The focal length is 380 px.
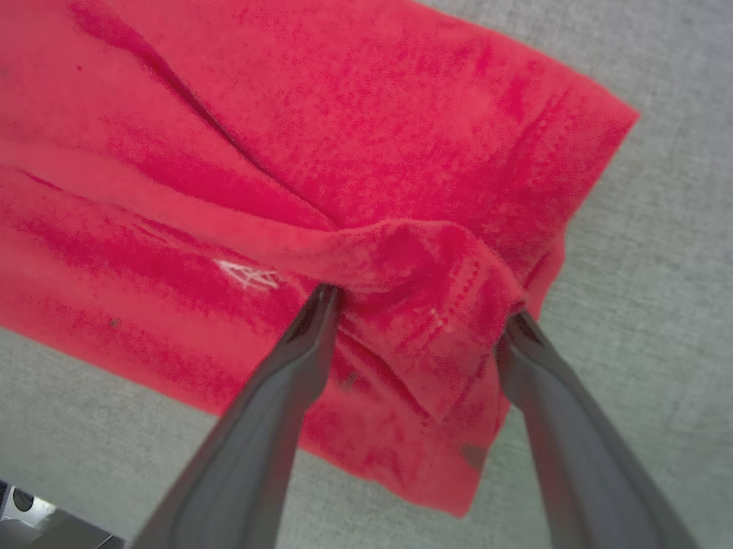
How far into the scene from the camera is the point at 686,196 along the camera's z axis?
9.5 centimetres

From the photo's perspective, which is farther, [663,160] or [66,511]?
[66,511]

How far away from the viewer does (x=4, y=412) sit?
0.452 ft

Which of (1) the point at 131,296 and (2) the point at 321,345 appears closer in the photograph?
(2) the point at 321,345

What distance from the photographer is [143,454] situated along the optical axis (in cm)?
12.9

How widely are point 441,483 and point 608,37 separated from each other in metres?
0.14

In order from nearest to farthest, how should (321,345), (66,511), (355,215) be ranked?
(321,345) < (355,215) < (66,511)

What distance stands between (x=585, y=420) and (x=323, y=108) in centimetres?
9.9

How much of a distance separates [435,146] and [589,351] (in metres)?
0.07

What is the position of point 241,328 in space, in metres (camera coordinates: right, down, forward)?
(-0.036, 0.015, 0.112)

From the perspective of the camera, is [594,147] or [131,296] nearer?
[594,147]

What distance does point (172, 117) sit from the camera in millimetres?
113

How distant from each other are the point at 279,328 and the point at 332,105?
0.07 m

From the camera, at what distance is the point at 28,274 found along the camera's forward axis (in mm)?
124

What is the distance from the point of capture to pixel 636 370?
10.0 cm

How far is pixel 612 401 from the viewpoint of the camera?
10.1 centimetres

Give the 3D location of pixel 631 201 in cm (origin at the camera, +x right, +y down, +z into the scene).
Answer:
(7.5, -2.1, 9.8)

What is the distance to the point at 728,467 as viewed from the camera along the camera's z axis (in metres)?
0.10

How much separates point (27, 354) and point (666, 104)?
0.711 ft

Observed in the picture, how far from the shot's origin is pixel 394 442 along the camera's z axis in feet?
0.36

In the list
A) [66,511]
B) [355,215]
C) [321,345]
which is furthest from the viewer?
[66,511]

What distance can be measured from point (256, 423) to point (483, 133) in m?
0.09

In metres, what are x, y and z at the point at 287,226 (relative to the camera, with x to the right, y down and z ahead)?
(-0.021, -0.013, 0.105)
